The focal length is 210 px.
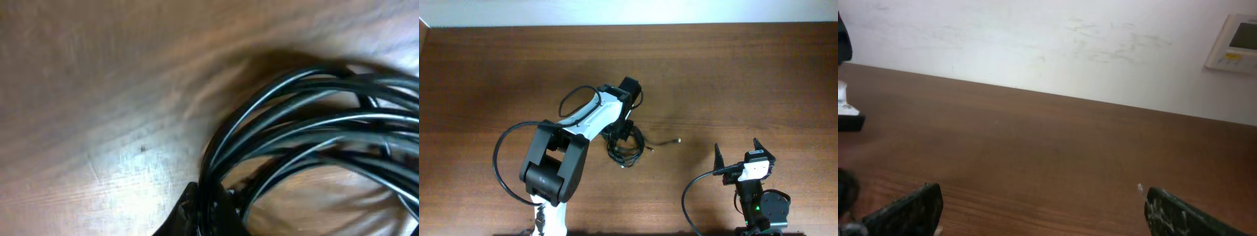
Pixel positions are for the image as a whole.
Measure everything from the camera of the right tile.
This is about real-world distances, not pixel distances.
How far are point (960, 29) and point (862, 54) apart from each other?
0.344 meters

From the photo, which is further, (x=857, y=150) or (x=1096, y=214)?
(x=857, y=150)

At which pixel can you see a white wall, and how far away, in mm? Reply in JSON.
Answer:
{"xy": [1047, 45], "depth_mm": 570}

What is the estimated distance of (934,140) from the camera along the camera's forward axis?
1.265 feet

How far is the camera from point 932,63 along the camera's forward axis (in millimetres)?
635

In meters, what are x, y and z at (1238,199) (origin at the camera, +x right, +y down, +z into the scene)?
(0.314, 0.132, 0.342)

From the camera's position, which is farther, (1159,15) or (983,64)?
(983,64)

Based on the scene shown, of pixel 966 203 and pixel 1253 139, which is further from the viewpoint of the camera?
pixel 1253 139

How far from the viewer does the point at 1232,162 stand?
428 millimetres

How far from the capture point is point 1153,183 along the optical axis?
1.148 ft

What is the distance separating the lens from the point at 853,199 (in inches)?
10.50

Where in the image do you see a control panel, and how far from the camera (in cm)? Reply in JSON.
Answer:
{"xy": [1234, 43], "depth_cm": 51.0}

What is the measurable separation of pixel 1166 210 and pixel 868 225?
96 millimetres

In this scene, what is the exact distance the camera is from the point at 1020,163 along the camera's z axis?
35.8 cm

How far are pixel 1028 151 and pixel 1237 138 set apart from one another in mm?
522

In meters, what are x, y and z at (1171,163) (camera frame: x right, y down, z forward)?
(0.240, 0.088, 0.403)

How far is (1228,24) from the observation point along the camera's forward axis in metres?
0.494

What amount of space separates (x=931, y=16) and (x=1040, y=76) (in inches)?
13.23

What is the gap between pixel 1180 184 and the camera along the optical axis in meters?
0.354
